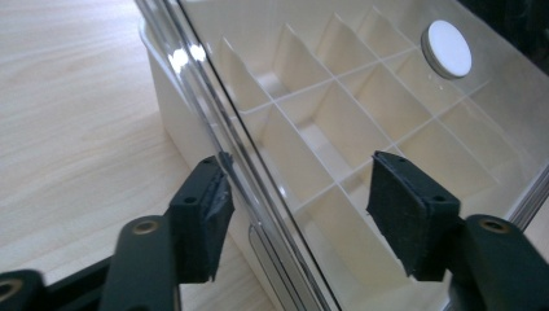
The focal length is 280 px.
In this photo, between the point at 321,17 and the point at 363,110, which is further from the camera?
the point at 321,17

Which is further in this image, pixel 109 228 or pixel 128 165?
pixel 128 165

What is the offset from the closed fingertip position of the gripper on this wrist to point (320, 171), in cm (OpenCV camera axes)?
(1.8, 0.2, 5.6)

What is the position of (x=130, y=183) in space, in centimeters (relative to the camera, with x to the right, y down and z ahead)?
(-9.2, 1.8, 17.8)

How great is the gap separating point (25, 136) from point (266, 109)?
0.499ft

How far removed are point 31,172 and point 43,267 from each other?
0.057m

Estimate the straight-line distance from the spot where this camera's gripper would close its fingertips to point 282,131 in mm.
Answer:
73

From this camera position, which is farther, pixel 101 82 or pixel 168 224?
pixel 101 82

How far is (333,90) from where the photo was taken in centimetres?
21.2

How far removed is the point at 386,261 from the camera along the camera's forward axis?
0.153 meters

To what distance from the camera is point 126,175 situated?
18.0cm

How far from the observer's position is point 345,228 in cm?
17.0

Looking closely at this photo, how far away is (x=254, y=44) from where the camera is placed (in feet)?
0.721

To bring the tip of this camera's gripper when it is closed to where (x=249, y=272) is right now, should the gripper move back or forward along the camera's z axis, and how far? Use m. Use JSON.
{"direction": "forward", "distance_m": 0.057}

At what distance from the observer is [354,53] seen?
9.90 inches

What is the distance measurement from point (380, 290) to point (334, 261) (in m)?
0.032

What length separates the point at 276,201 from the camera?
0.347ft

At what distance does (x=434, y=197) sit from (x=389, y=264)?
9.7cm

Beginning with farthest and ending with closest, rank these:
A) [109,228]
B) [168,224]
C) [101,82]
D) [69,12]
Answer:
[69,12] > [101,82] > [109,228] > [168,224]

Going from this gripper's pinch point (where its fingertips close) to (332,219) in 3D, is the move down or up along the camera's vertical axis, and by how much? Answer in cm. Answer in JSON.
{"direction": "down", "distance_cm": 3.3}

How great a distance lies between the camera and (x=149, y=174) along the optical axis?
0.184m

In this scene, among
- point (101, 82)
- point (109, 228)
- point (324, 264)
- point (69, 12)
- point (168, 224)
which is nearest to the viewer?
point (168, 224)

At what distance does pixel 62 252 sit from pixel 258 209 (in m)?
0.122

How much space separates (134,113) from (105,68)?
0.048 m

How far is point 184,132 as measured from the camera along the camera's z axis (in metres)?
0.163

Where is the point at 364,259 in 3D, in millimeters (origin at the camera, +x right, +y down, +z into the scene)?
(54, 62, 168)

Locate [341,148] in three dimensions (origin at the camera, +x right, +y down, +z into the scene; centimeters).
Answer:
(5.4, -0.6, 22.8)
